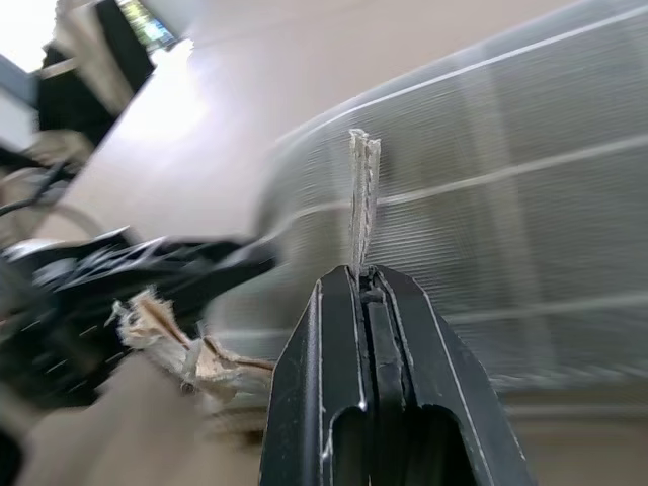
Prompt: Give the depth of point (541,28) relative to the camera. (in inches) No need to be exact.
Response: roughly 4 in

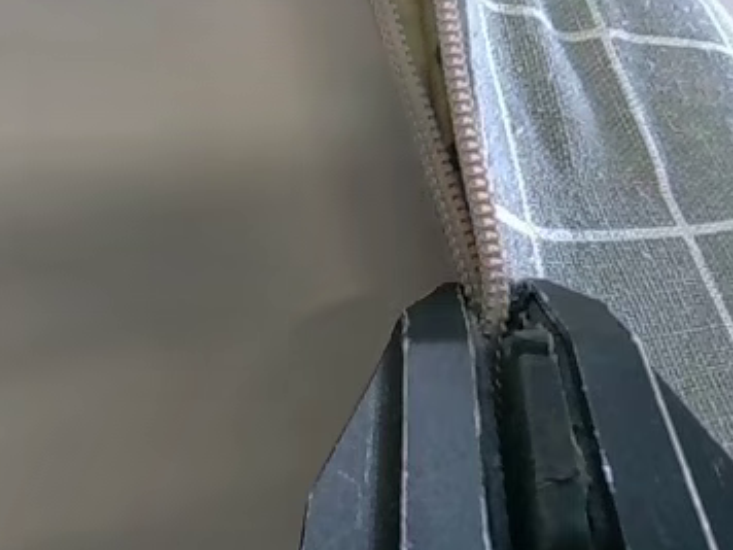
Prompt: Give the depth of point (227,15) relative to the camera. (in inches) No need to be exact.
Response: roughly 5 in

